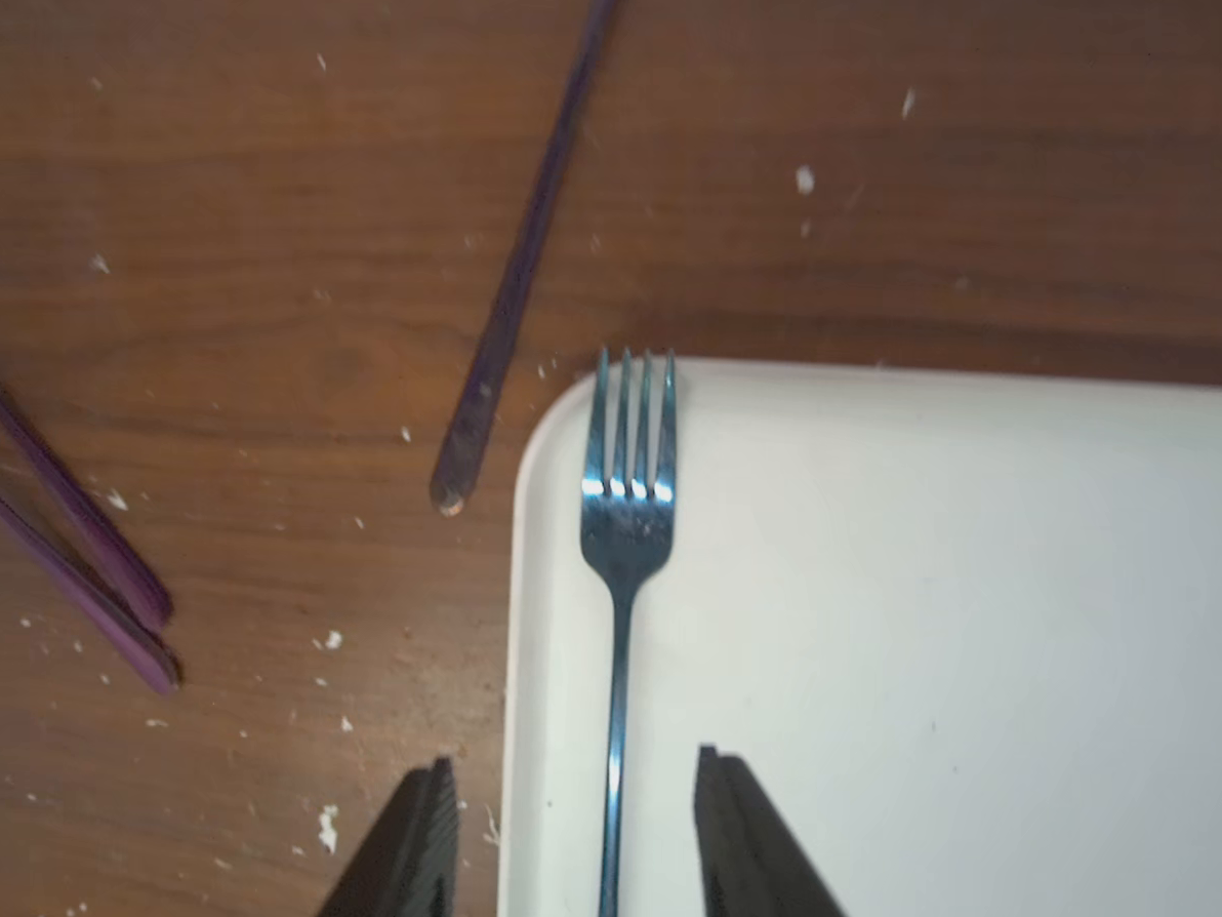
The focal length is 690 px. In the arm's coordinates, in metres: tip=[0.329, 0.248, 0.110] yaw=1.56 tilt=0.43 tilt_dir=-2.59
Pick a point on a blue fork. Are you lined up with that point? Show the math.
Blue fork: pixel (625, 535)
Going straight down, the gripper lands at: (618, 588)
Offset right in the picture ≈ 0.001 m
Offset up in the picture ≈ 0.013 m
Picture right, in the arm's axes = (cos(yaw), sin(yaw)) = (cos(1.56), sin(1.56)) = (0.011, 1.000)
Picture up, in the arm's axes = (-sin(yaw), cos(yaw)) = (-1.000, 0.011)
Move = offset right · picture right + offset up · picture up = 0.001 · (0.011, 1.000) + 0.013 · (-1.000, 0.011) = (-0.013, 0.001) m
New position = tip + move = (0.329, 0.248) + (-0.013, 0.001) = (0.316, 0.249) m
Length of the move = √((-0.013)² + 0.001²) = 0.013 m
Lined up (within 0.02 m)? 0.013 < 0.02, so yes
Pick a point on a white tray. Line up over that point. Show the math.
White tray: pixel (1029, 644)
Going straight down, the gripper lands at: (618, 588)
Offset right in the picture ≈ 0.095 m
Offset up in the picture ≈ -0.007 m
Picture right, in the arm's axes = (cos(yaw), sin(yaw)) = (cos(1.56), sin(1.56)) = (0.011, 1.000)
Picture up, in the arm's axes = (-sin(yaw), cos(yaw)) = (-1.000, 0.011)
Move = offset right · picture right + offset up · picture up = 0.095 · (0.011, 1.000) + (-0.007) · (-1.000, 0.011) = (0.008, 0.095) m
New position = tip + move = (0.329, 0.248) + (0.008, 0.095) = (0.337, 0.343) m
Length of the move = √(0.008² + 0.095²) = 0.095 m
Lined up before the move (within 0.02 m)? 0.095 ≥ 0.02, so no
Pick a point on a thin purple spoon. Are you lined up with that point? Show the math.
Thin purple spoon: pixel (558, 156)
Going straight down, the gripper lands at: (618, 588)
Offset right in the picture ≈ -0.019 m
Offset up in the picture ≈ 0.102 m
Picture right, in the arm's axes = (cos(yaw), sin(yaw)) = (cos(1.56), sin(1.56)) = (0.011, 1.000)
Picture up, in the arm's axes = (-sin(yaw), cos(yaw)) = (-1.000, 0.011)
Move = offset right · picture right + offset up · picture up = -0.019 · (0.011, 1.000) + 0.102 · (-1.000, 0.011) = (-0.102, -0.018) m
New position = tip + move = (0.329, 0.248) + (-0.102, -0.018) = (0.227, 0.230) m
Length of the move = √((-0.102)² + (-0.018)²) = 0.104 m
Lined up (within 0.02 m)? 0.104 ≥ 0.02, so no
